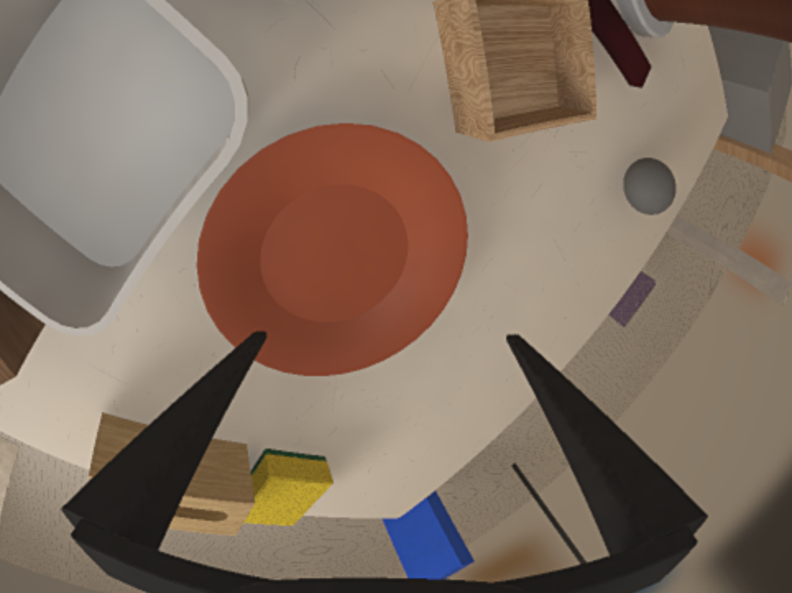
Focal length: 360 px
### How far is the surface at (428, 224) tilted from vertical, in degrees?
66°.

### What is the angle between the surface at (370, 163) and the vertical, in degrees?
66°.

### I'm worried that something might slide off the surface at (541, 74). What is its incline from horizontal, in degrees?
0°.

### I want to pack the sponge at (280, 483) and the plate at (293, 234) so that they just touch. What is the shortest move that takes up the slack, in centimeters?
12 cm.

